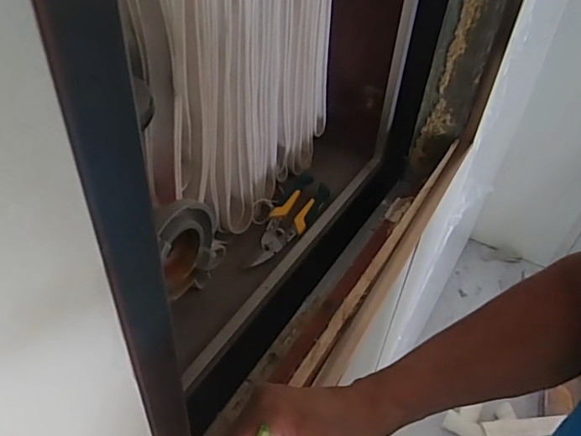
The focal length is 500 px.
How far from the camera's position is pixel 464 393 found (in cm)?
39.0

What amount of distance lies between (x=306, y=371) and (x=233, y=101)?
1.080 feet

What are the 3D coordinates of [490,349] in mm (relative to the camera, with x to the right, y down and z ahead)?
(155, 102, 384)

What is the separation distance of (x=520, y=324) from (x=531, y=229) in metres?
1.464

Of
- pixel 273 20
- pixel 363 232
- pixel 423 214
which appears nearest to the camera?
pixel 273 20

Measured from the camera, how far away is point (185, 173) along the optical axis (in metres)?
0.577

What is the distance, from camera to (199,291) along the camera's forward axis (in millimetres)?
643

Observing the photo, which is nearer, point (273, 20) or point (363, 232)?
point (273, 20)

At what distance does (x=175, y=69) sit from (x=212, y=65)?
66 mm

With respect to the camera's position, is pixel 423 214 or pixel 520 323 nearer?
pixel 520 323

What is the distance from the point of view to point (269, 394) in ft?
1.160

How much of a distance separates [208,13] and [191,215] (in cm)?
19.7

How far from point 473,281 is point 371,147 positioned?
105.9 cm

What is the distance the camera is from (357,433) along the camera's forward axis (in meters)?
0.354

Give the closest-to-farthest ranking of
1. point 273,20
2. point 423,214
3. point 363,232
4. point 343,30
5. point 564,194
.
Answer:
1. point 273,20
2. point 423,214
3. point 363,232
4. point 343,30
5. point 564,194

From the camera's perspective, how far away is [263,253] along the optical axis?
0.700m

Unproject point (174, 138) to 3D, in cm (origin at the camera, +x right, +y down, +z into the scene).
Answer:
(-12.0, -8.2, 51.0)

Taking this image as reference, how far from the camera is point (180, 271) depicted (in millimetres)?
478

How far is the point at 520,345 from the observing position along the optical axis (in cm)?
38.2

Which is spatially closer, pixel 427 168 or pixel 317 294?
pixel 317 294

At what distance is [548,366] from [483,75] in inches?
17.26

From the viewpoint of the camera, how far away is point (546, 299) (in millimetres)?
391

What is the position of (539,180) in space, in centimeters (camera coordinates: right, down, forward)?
(79.9, -12.0, 159.1)
